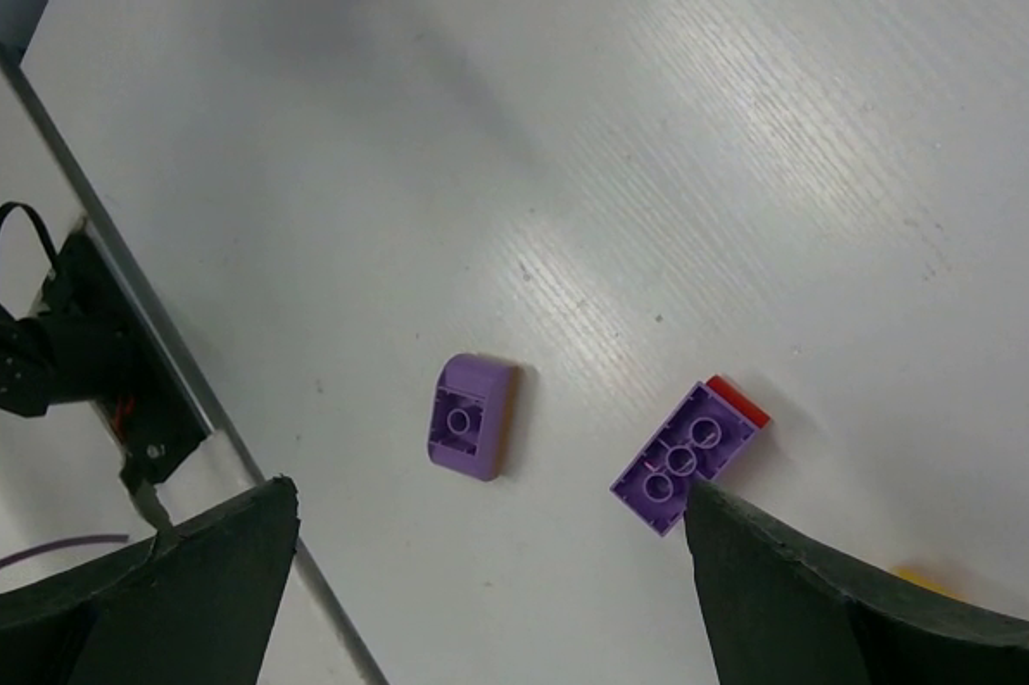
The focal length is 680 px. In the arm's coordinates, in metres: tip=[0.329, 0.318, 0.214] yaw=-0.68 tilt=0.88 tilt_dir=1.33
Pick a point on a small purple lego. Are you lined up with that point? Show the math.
Small purple lego: at (468, 416)
Where the gripper would land if lowered vertically: (675, 420)
Offset right in the picture ~ -0.108 m
Offset up in the picture ~ -0.005 m
Picture right, in the arm's axes = (cos(yaw), sin(yaw)) = (cos(-0.68), sin(-0.68)) = (0.778, -0.629)
Picture up, in the arm's axes = (-sin(yaw), cos(yaw)) = (0.629, 0.778)
Move = offset right * picture right + offset up * picture up = -0.108 * (0.778, -0.629) + (-0.005) * (0.629, 0.778) = (-0.087, 0.064) m
Target = tip + move = (0.329, 0.318) + (-0.087, 0.064) = (0.242, 0.382) m
Distance to move = sqrt((-0.087)**2 + 0.064**2) = 0.108 m
Lined up (within 0.02 m)? 0.108 >= 0.02, so no
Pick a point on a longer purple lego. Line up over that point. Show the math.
Longer purple lego: at (688, 456)
Where the gripper would land if lowered vertically: (675, 420)
Offset right in the picture ~ 0.005 m
Offset up in the picture ~ -0.015 m
Picture right, in the arm's axes = (cos(yaw), sin(yaw)) = (cos(-0.68), sin(-0.68)) = (0.778, -0.629)
Picture up, in the arm's axes = (-sin(yaw), cos(yaw)) = (0.629, 0.778)
Move = offset right * picture right + offset up * picture up = 0.005 * (0.778, -0.629) + (-0.015) * (0.629, 0.778) = (-0.006, -0.015) m
Target = tip + move = (0.329, 0.318) + (-0.006, -0.015) = (0.323, 0.303) m
Distance to move = sqrt((-0.006)**2 + (-0.015)**2) = 0.016 m
Already lined up (within 0.02 m)? 0.016 < 0.02, so yes
